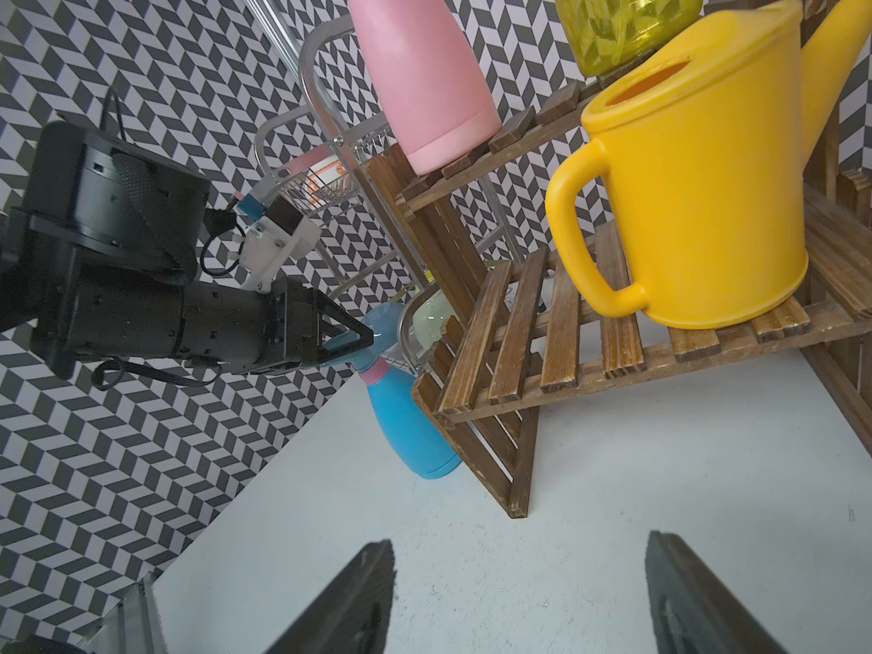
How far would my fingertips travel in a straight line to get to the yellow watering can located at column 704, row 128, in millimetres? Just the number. 160
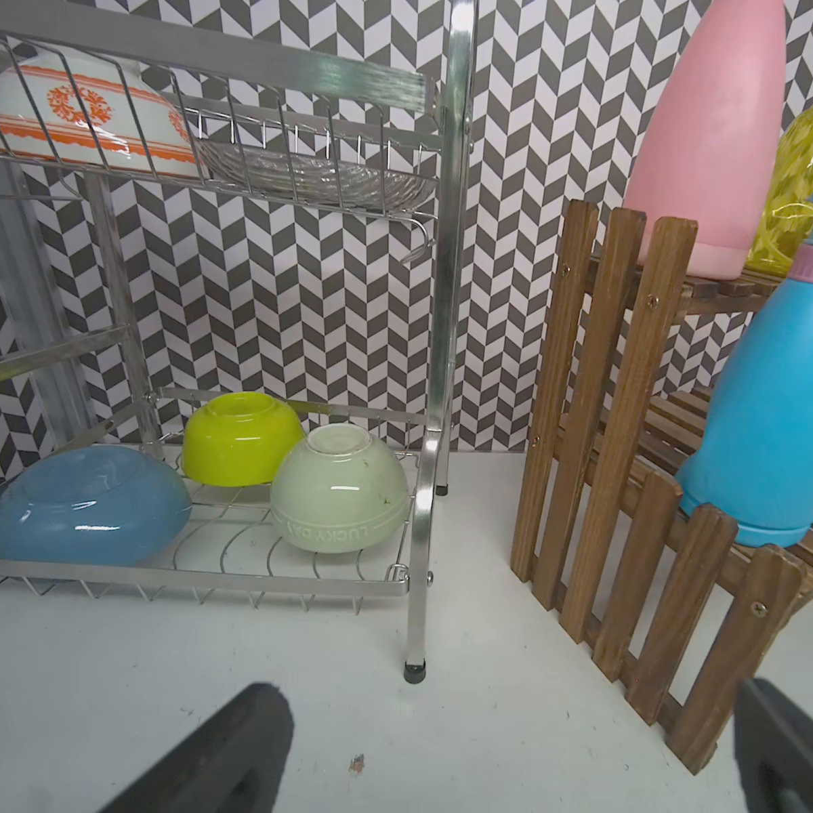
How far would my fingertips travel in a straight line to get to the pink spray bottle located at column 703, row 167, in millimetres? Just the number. 268
